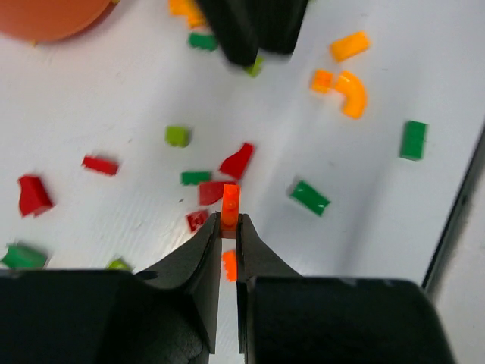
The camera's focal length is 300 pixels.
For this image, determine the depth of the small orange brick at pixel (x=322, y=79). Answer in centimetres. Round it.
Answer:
Approximately 26cm
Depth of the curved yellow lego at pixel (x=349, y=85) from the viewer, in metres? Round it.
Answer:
Approximately 0.26m
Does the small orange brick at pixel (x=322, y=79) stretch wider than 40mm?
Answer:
No
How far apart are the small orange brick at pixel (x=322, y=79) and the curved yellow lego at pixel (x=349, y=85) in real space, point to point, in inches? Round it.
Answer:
Approximately 1in
